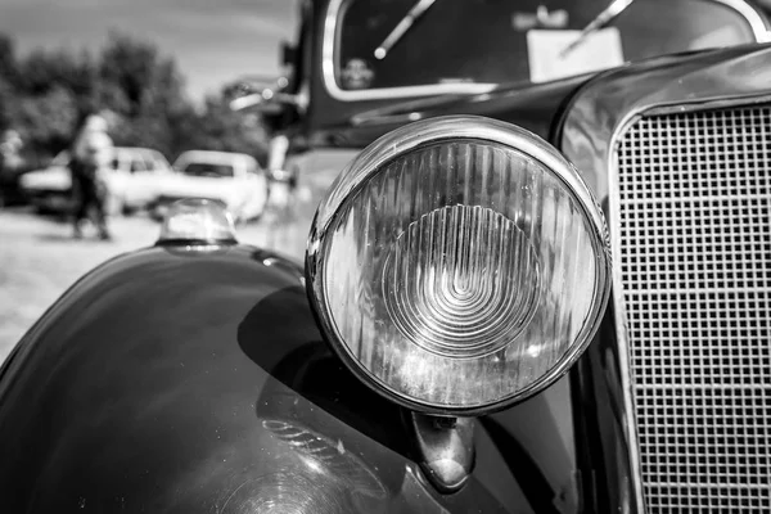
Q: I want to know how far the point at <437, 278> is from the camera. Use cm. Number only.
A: 251
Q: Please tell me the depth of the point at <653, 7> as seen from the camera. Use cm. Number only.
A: 406
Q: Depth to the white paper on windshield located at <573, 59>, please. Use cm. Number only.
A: 391
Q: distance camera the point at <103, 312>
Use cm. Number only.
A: 275
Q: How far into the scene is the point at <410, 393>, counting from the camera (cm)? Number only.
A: 251
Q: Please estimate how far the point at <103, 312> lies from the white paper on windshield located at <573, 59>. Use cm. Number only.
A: 196
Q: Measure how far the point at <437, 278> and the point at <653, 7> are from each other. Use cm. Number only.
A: 200
